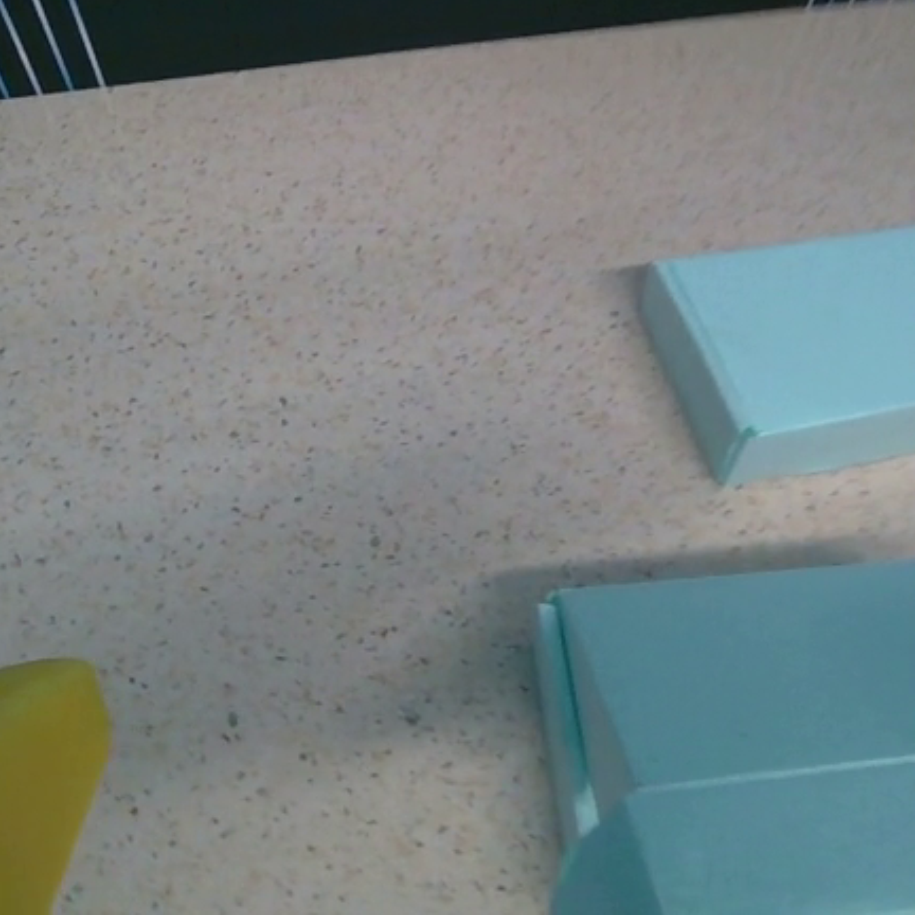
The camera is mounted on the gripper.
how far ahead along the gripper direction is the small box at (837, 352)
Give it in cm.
~26.8 centimetres
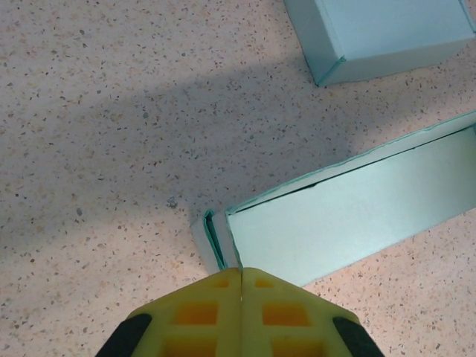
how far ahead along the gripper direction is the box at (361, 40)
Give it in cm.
~19.1 centimetres
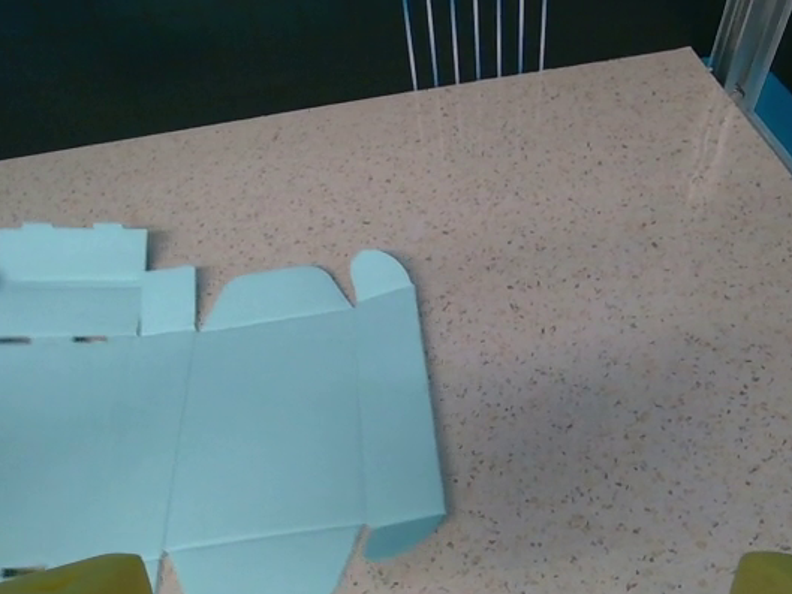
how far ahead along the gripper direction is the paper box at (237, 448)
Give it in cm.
~19.7 centimetres
